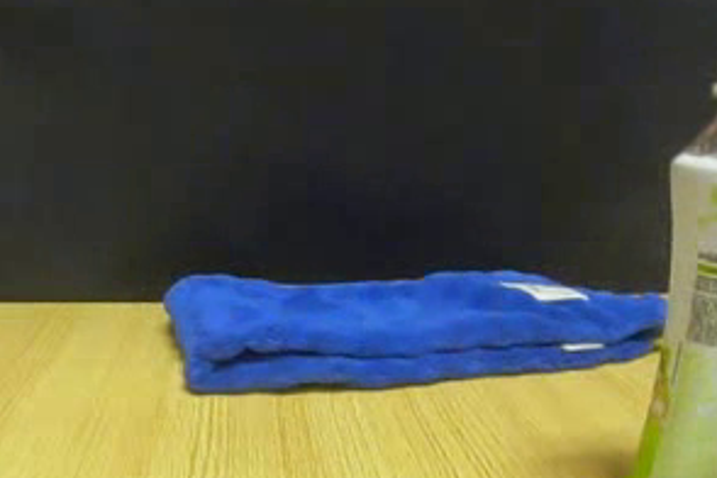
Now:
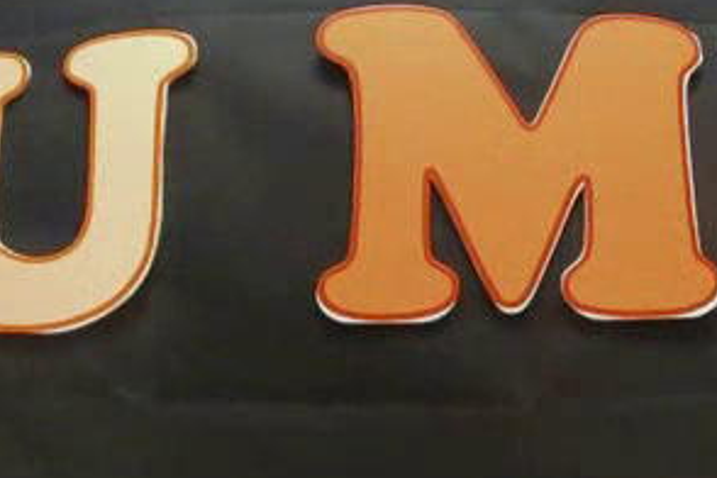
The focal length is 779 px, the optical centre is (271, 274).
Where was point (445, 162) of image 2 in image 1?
out of view
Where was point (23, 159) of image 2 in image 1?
out of view
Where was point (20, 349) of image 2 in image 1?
out of view
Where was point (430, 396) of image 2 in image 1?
out of view
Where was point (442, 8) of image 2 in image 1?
out of view
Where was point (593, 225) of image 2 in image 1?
out of view
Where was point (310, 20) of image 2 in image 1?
out of view
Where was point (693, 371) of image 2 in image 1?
out of view
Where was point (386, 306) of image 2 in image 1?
out of view
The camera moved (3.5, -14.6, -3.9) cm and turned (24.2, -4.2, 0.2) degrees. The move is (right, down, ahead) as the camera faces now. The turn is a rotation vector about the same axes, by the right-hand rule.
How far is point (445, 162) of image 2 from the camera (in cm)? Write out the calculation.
In image 1: out of view, so can't triangulate
Depth ≈ 68.6 cm
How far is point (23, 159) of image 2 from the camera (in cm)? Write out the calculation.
In image 1: out of view, so can't triangulate
Depth ≈ 71.8 cm
